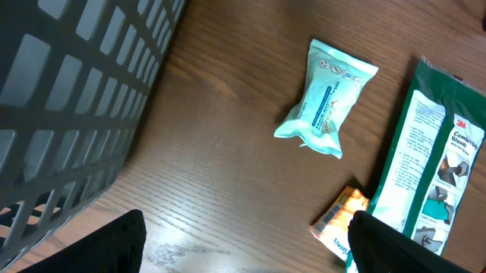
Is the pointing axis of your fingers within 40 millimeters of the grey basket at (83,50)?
No
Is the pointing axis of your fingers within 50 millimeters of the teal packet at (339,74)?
No
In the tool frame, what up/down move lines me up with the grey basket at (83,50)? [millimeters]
The gripper should go 58 millimeters up.
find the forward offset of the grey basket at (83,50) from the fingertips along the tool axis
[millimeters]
About 52 millimeters along the axis.
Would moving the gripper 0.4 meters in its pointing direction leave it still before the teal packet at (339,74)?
No
